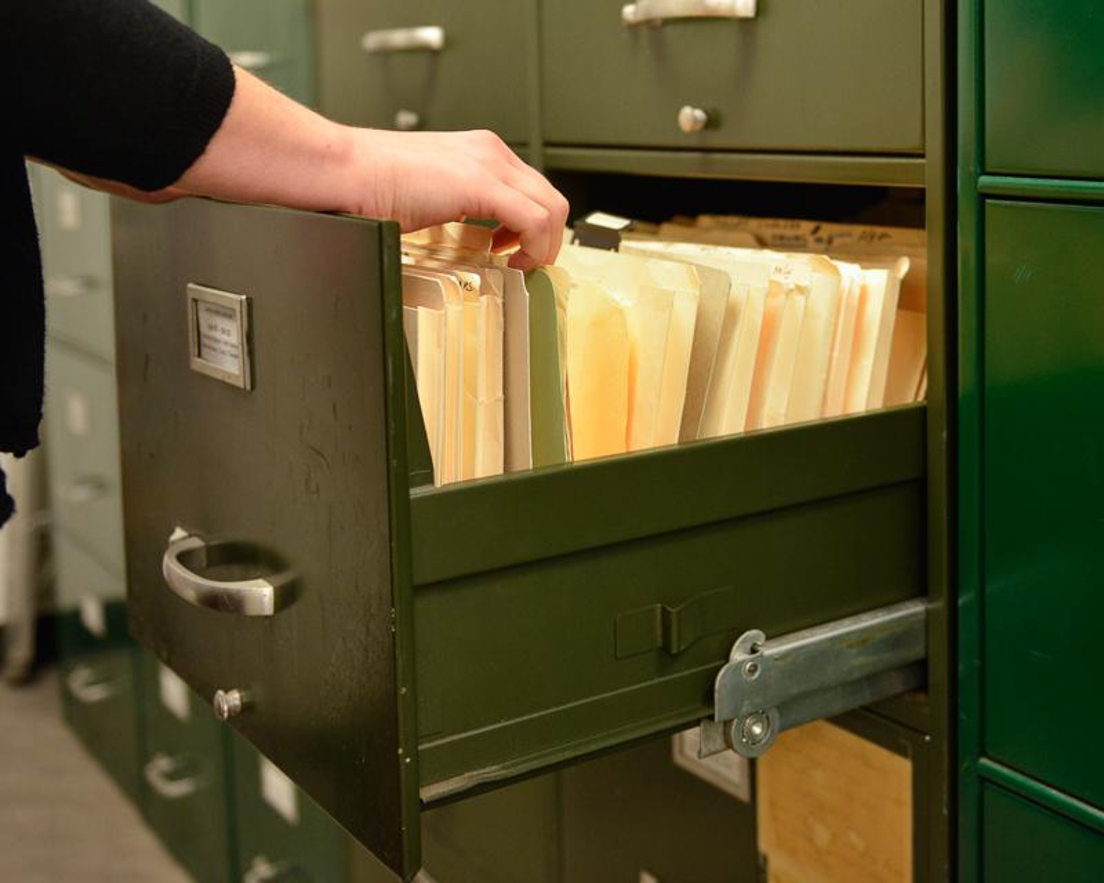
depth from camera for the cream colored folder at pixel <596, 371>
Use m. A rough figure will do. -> It's 1.25 meters away.
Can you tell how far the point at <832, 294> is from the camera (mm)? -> Maybe 1298 millimeters.
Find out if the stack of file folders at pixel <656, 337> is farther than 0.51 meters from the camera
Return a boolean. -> True
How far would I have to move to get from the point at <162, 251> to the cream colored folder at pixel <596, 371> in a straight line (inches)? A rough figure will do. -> Around 10 inches, point to point.
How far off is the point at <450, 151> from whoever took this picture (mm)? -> The point at <450, 151> sits about 1220 millimeters away.
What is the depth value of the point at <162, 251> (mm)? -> About 1305 millimeters from the camera.
